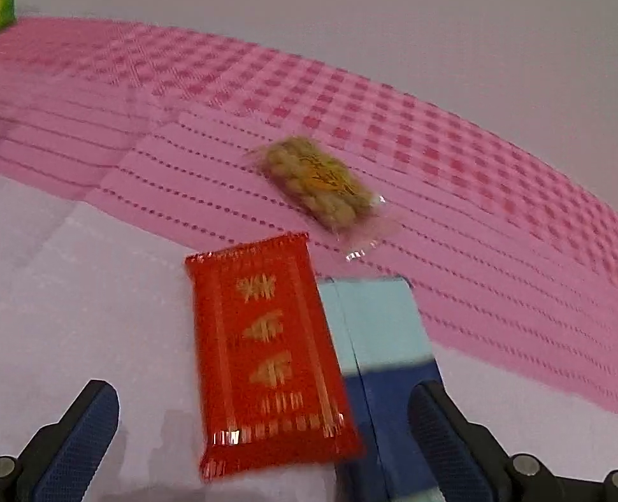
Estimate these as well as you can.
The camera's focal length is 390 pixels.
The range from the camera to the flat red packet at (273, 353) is 0.145 metres.
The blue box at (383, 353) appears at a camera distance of 0.157 metres.
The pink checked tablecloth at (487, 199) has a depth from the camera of 0.285 metres.
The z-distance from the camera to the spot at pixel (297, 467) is 0.135 metres.
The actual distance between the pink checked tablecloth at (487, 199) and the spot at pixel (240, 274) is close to 0.212 metres.
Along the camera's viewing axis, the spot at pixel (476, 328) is 0.200 metres out.
